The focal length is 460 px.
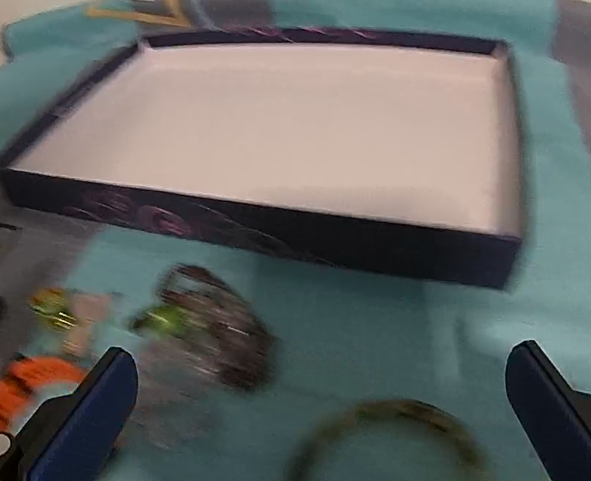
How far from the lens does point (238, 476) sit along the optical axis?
5.31 inches

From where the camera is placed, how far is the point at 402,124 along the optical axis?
0.834 feet

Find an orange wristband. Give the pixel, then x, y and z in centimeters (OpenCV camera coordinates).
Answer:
[21, 390], at (-11.4, 6.2, 15.6)

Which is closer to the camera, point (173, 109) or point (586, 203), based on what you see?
point (586, 203)

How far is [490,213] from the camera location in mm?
197

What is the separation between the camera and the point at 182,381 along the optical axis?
0.162 meters

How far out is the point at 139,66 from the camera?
13.90 inches

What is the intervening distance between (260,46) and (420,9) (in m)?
0.142

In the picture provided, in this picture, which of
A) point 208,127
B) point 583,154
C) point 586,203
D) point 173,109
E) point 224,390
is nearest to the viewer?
point 224,390

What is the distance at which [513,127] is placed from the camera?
21.5 centimetres

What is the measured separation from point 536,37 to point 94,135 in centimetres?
35.9

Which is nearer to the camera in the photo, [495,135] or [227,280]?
[227,280]

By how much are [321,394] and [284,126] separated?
6.62 inches

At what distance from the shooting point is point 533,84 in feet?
0.875

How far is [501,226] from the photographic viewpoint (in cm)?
19.0

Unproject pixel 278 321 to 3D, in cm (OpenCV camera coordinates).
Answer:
(-0.7, 3.2, 17.6)

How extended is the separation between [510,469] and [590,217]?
131 millimetres

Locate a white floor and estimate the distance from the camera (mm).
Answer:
(292,129), 263 mm

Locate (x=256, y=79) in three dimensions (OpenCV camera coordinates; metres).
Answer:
(-0.029, -0.117, 0.315)
